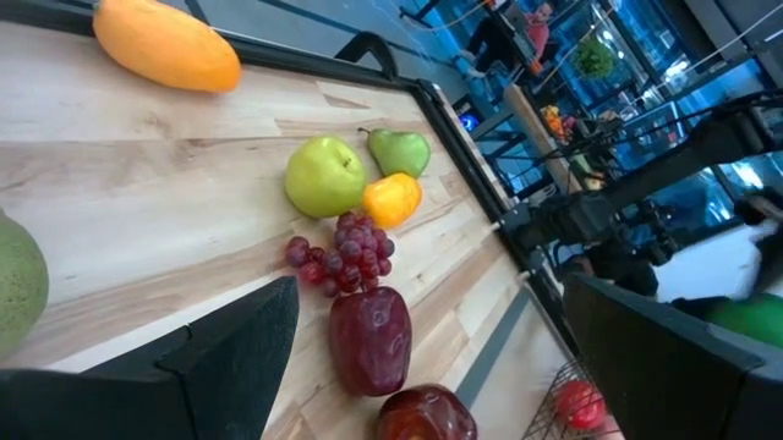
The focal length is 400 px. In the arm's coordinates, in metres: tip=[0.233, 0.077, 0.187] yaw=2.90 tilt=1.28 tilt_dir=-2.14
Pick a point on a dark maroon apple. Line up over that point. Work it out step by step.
Dark maroon apple: at (368, 317)
Where the gripper would land: below the picture
Gap right in the picture ≈ 0.106 m
Gap up in the picture ≈ 0.100 m
Picture right, in the arm's axes = (cos(yaw), sin(yaw)) = (cos(2.90), sin(2.90)) = (-0.971, 0.239)
Picture up, in the arm's axes = (-sin(yaw), cos(yaw)) = (-0.239, -0.971)
Move = gap right · picture right + gap up · picture up = 0.106 · (-0.971, 0.239) + 0.100 · (-0.239, -0.971) = (-0.127, -0.072) m
Target = tip + move = (0.233, 0.077) + (-0.127, -0.072) = (0.106, 0.005) m
Distance to move = √((-0.127)² + (-0.072)²) = 0.146 m
Lined up to begin with (within 0.02 m)? 0.146 ≥ 0.02, so no
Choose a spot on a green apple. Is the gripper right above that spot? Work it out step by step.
Green apple: at (324, 170)
Where the gripper would land: below the picture
Gap right in the picture ≈ 0.043 m
Gap up in the picture ≈ 0.225 m
Picture right, in the arm's axes = (cos(yaw), sin(yaw)) = (cos(2.90), sin(2.90)) = (-0.971, 0.239)
Picture up, in the arm's axes = (-sin(yaw), cos(yaw)) = (-0.239, -0.971)
Move = gap right · picture right + gap up · picture up = 0.043 · (-0.971, 0.239) + 0.225 · (-0.239, -0.971) = (-0.096, -0.208) m
Target = tip + move = (0.233, 0.077) + (-0.096, -0.208) = (0.137, -0.131) m
Distance to move = √((-0.096)² + (-0.208)²) = 0.229 m
Lined up (within 0.02 m)? 0.229 ≥ 0.02, so no
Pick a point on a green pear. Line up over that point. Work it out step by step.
Green pear: at (398, 147)
Where the gripper would land: below the picture
Gap right in the picture ≈ 0.144 m
Gap up in the picture ≈ 0.372 m
Picture right, in the arm's axes = (cos(yaw), sin(yaw)) = (cos(2.90), sin(2.90)) = (-0.971, 0.239)
Picture up, in the arm's axes = (-sin(yaw), cos(yaw)) = (-0.239, -0.971)
Move = gap right · picture right + gap up · picture up = 0.144 · (-0.971, 0.239) + 0.372 · (-0.239, -0.971) = (-0.229, -0.327) m
Target = tip + move = (0.233, 0.077) + (-0.229, -0.327) = (0.004, -0.250) m
Distance to move = √((-0.229)² + (-0.327)²) = 0.399 m
Lined up to begin with (within 0.02 m)? 0.399 ≥ 0.02, so no
